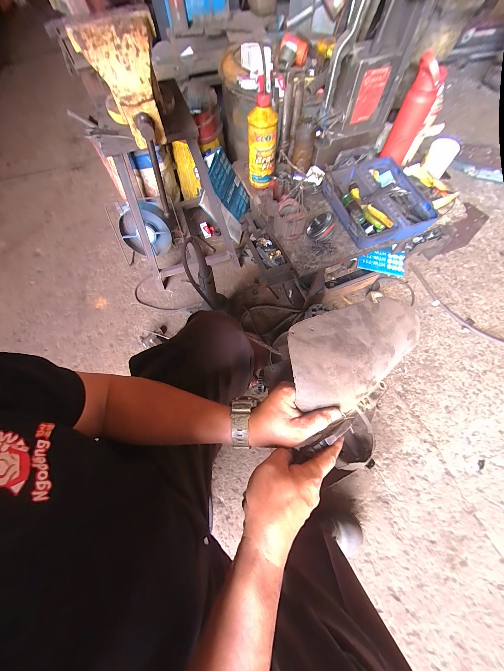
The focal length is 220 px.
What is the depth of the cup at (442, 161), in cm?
74.3
